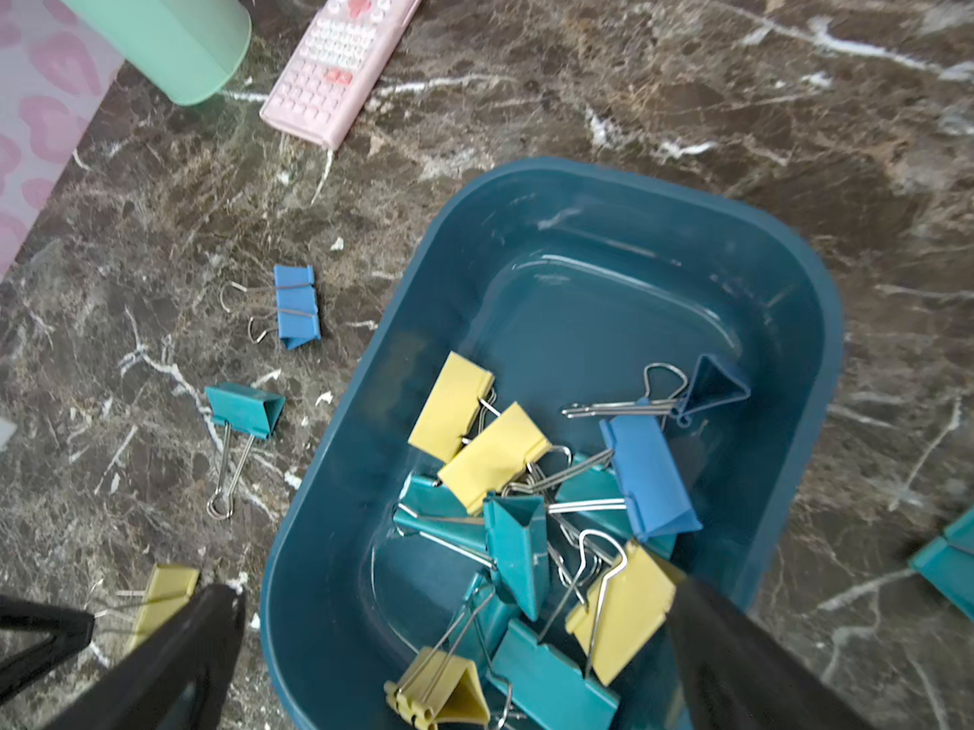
offset to the pink calculator seen at 352,36, gripper frame - 7.6 centimeters left, then 13.3 centimeters up, then 34.3 centimeters forward
left or right the teal clip seen at 564,700 - right
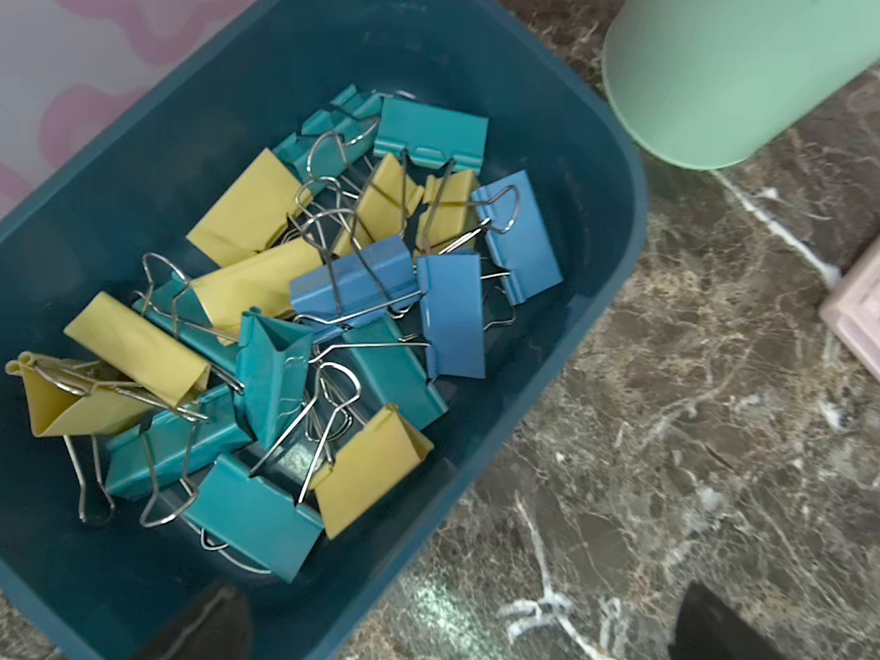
offset to the blue clip seen at 437,134, gripper frame - 0.9 centimeters left, then 6.8 centimeters up, then 18.2 centimeters forward
left or right the teal clip seen at 220,436 - left
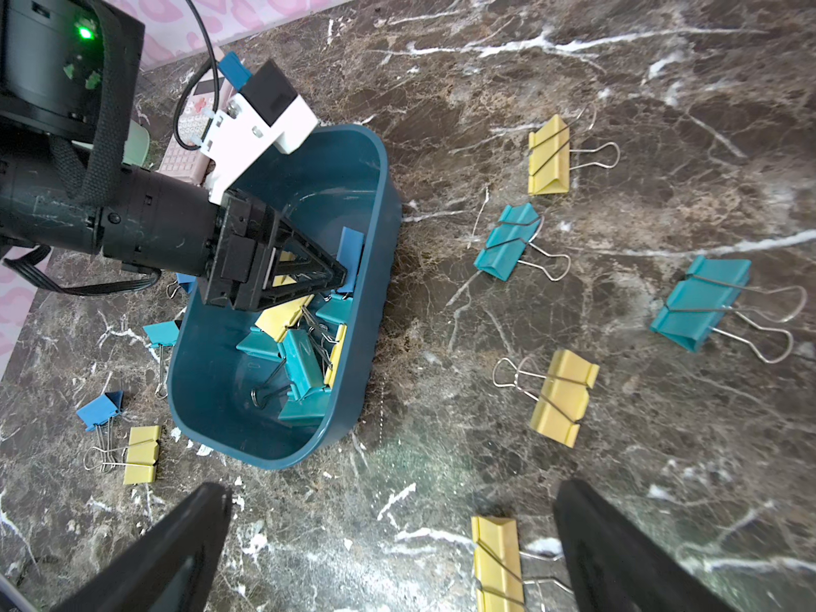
offset to the teal binder clip seen at 511,236, gripper frame - 8.6 centimeters right, then 2.1 centimeters up, then 17.6 centimeters forward
left or right the yellow clip seen at 549,141 - right
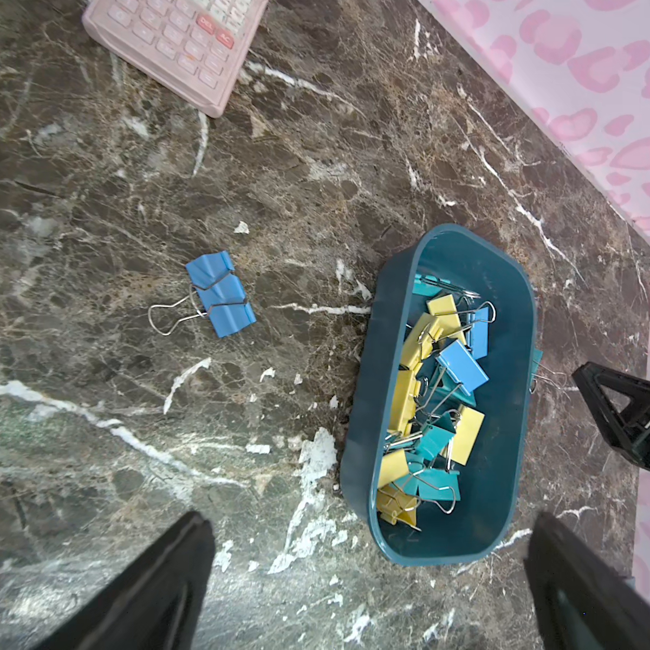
offset to the pink calculator seen at 182,41, gripper frame - 11.8 centimeters left, then 13.4 centimeters up, then 22.2 centimeters forward
